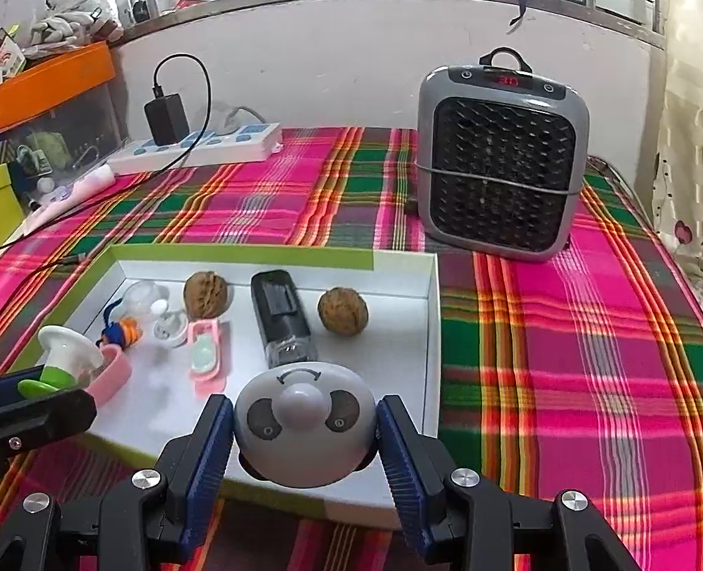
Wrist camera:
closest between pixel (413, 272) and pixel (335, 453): Pixel (335, 453)
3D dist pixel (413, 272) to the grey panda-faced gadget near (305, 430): 14cm
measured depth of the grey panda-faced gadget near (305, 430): 10cm
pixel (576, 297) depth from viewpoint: 24cm
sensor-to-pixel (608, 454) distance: 15cm
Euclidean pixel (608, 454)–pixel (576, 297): 12cm
